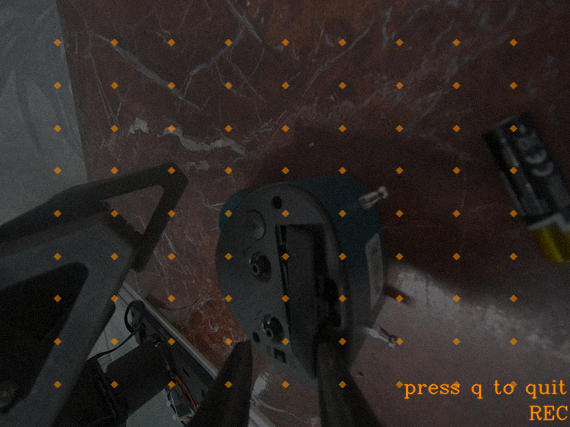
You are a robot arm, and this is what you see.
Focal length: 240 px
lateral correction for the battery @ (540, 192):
right
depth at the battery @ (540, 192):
8cm
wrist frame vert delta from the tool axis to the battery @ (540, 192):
6cm up
